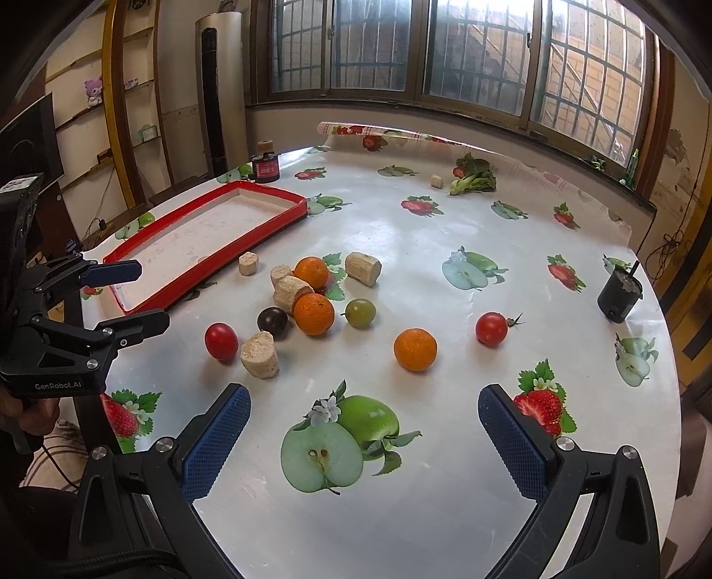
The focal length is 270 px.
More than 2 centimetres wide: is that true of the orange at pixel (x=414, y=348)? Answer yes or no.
yes
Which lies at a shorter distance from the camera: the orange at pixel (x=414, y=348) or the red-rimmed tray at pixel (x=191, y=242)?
the orange
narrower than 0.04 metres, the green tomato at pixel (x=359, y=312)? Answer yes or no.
yes
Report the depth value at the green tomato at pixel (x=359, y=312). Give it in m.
about 0.242 metres
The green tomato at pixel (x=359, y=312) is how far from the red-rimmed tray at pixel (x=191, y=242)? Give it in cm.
about 29.7 centimetres
